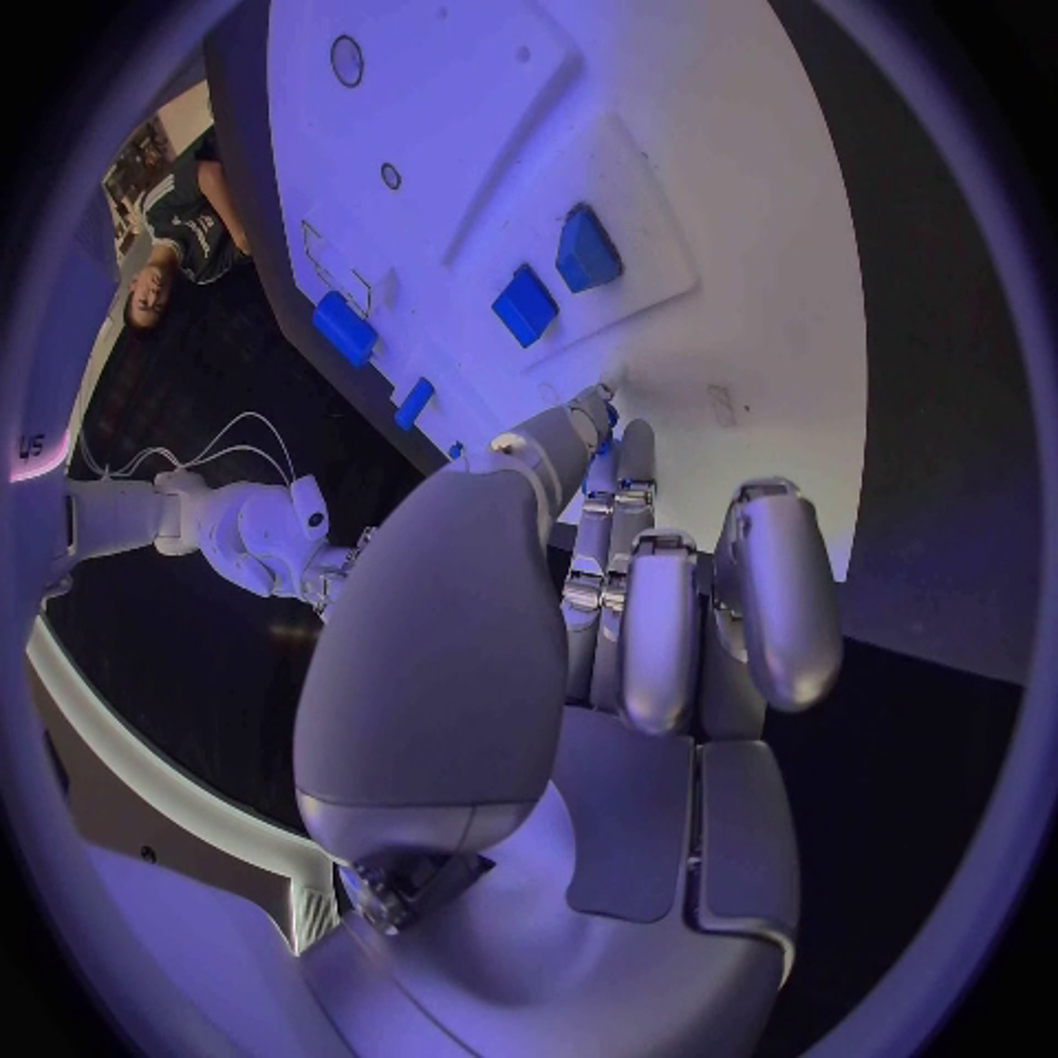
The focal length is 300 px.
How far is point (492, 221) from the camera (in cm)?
10.1
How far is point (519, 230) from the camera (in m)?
0.094
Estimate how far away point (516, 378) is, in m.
0.184
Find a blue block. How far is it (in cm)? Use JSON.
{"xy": [527, 307], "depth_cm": 10.8}
